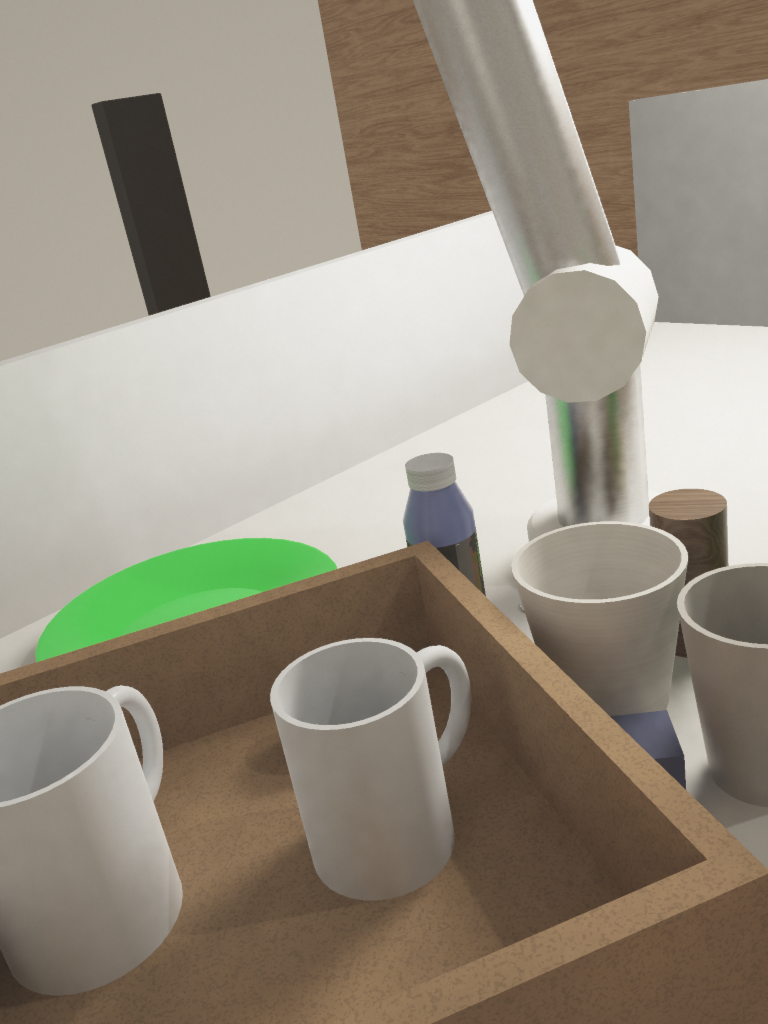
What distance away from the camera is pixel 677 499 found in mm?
524

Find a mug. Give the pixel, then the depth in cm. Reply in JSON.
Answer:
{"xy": [371, 763], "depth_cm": 37.8}

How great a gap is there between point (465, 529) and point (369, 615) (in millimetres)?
79

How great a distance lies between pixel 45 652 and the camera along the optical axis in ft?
2.06

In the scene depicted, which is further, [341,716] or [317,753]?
[341,716]

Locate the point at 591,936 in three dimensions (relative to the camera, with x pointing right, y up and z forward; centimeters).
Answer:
(6.4, -13.1, 28.6)

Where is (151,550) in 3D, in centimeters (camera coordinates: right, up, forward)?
(-22.1, -3.7, 88.2)

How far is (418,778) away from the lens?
1.290 feet

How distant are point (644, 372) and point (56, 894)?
2.785 feet

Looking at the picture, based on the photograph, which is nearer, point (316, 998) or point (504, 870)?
point (316, 998)

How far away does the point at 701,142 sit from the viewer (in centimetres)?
108.8

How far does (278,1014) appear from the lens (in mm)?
363

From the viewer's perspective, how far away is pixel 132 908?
0.39 meters

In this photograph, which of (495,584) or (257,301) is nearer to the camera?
(495,584)

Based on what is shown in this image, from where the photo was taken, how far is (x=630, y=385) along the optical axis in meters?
0.58

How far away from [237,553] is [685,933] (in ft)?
1.64

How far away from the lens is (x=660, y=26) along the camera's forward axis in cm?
344.7

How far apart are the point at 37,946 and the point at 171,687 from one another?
0.17 meters
